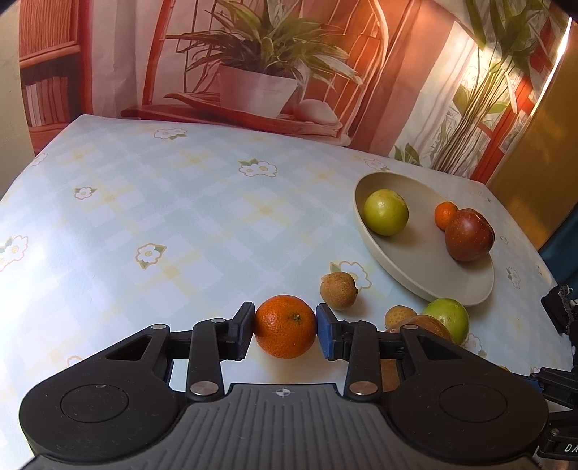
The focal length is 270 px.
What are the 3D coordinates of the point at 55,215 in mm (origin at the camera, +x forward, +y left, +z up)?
(188, 215, 27)

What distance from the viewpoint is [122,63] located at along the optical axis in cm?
33.2

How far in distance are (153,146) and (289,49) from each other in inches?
10.85

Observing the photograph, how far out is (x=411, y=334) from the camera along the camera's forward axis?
88 mm

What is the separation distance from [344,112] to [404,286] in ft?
1.26

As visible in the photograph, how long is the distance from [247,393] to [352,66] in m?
0.51

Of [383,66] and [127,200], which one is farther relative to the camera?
[383,66]

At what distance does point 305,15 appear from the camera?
31.8cm

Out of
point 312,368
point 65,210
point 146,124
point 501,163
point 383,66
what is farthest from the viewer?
point 501,163

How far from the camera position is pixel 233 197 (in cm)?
25.8

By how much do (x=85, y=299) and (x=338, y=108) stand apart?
0.49 meters

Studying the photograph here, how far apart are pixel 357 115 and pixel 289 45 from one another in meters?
0.20

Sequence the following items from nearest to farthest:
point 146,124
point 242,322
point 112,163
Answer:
point 242,322 → point 112,163 → point 146,124

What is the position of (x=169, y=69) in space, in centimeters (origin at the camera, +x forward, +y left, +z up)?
(37.0, 19.8, 30.2)

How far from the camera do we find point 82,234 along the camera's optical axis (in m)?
0.18

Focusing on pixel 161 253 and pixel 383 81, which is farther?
pixel 383 81

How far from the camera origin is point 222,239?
22.0cm

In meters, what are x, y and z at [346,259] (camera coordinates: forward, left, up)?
(0.240, -0.057, -0.014)

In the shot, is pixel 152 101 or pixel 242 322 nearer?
pixel 242 322

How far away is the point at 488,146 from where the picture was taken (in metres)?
0.54

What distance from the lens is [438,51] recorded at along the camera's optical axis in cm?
36.5

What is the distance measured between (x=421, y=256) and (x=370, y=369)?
23.1 cm

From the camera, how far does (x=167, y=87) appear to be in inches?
15.62
